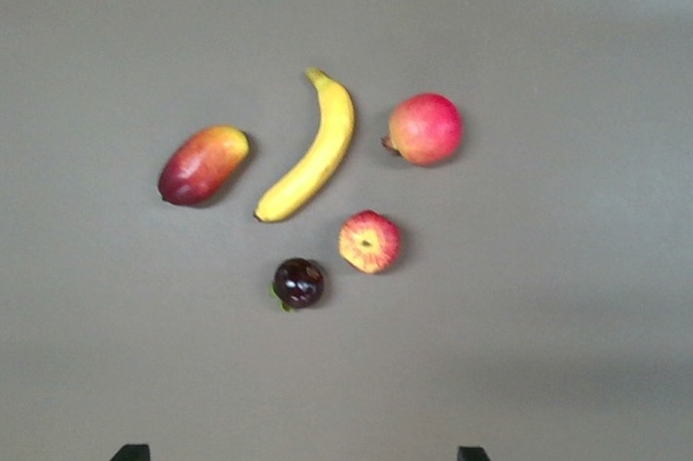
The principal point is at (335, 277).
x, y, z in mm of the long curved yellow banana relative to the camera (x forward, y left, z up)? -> (592, 27, 120)
